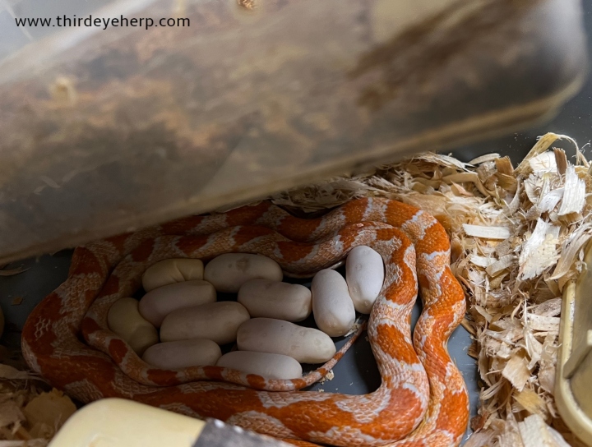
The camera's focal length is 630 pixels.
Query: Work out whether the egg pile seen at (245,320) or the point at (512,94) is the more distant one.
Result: The egg pile seen at (245,320)
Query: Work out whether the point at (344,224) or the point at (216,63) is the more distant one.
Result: The point at (344,224)
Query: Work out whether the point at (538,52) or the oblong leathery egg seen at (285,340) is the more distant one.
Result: The oblong leathery egg seen at (285,340)
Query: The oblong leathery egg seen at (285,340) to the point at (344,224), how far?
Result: 2.5 inches
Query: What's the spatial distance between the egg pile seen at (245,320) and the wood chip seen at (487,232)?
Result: 4.4 inches
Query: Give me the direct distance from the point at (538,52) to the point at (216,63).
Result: 2.8 inches
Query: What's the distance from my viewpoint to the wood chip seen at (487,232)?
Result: 10.8 inches
